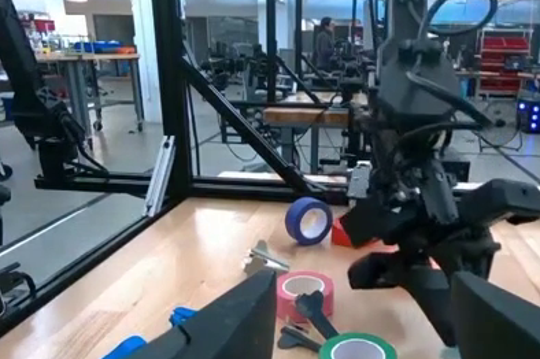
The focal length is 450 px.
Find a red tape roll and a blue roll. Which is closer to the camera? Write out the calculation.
Red tape roll: pixel (299, 281), depth ~ 46.1 cm
Blue roll: pixel (321, 225), depth ~ 60.2 cm
Compare the depths: 46.1 < 60.2
Closer: red tape roll
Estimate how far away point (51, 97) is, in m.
0.76
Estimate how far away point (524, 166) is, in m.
3.64
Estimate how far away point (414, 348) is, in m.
0.40
